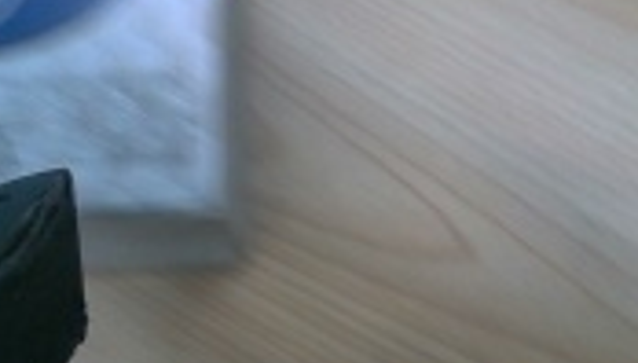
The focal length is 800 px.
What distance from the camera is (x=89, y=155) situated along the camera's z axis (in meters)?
0.12

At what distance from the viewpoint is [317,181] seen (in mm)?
146

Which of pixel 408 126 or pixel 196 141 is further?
pixel 408 126

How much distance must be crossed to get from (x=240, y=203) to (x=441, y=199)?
1.44 inches

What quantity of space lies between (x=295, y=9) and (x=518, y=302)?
0.07 metres

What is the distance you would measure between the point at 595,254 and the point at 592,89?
0.105ft

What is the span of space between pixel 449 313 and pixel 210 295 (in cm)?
4.1

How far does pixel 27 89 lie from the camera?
117 mm

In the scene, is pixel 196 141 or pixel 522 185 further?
pixel 522 185

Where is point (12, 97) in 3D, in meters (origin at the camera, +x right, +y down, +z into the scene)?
(-0.045, -0.013, 0.117)

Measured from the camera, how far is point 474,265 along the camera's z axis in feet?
0.46

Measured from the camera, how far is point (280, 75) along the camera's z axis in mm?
153

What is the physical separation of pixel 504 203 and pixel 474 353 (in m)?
0.03

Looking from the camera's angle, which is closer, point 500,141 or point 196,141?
point 196,141

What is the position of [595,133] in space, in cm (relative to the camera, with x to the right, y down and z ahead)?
(5.1, -0.9, 14.8)

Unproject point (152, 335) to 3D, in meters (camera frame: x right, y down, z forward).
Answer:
(-0.029, 0.026, 0.138)

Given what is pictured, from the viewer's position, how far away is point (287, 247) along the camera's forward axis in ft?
0.47

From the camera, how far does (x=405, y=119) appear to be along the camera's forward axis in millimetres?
150

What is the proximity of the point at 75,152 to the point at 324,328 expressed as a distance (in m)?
0.05

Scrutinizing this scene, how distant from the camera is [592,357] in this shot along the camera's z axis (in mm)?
136

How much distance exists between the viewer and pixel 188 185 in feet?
0.37
